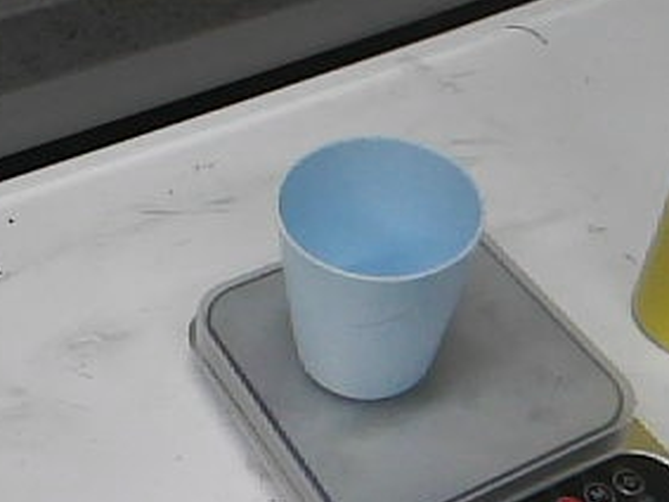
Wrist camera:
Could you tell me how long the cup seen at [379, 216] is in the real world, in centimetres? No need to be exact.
10 centimetres
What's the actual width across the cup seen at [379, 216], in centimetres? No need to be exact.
6 centimetres
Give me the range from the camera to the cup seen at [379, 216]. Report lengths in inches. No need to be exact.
18 inches
